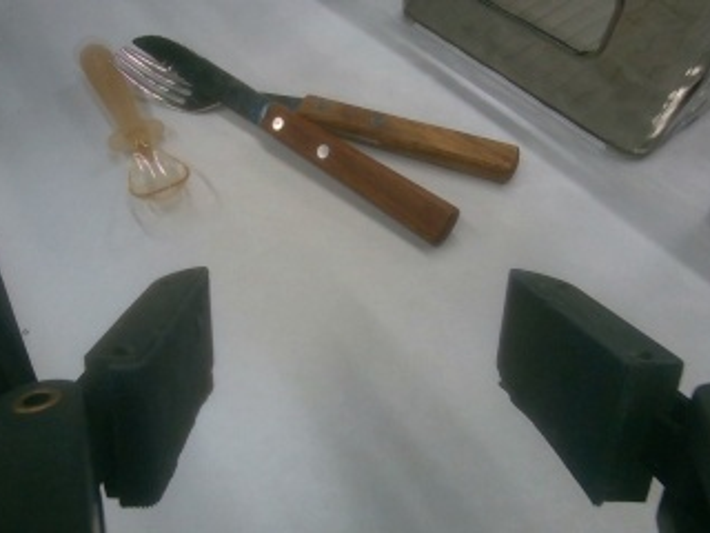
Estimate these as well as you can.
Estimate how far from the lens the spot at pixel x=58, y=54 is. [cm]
It's 26.6 centimeters away.
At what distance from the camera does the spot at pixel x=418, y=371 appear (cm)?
16.7 centimeters or so.
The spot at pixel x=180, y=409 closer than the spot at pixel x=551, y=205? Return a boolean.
true
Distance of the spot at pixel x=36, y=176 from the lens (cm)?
Roughly 21.8 centimeters.
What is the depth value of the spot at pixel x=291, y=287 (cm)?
Somewhere near 18.5 centimeters.
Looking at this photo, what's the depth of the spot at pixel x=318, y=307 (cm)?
The depth is 18.0 centimeters.
